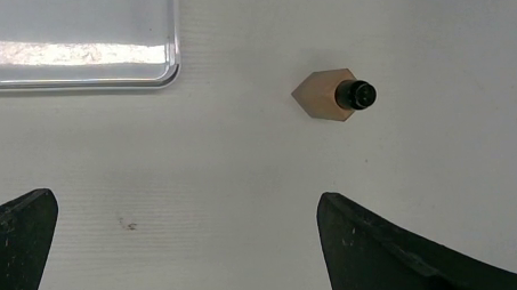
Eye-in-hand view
is the black cap at <362, 95> thinner than 1.2 cm across
Yes or no? -> no
Based on this photo, what's the distance between the black cap at <362, 95> and the white tray at <14, 78>? Measure in cm. -> around 27.3 cm
distance camera the black cap at <362, 95>
Measure in cm. -> around 32.5 cm
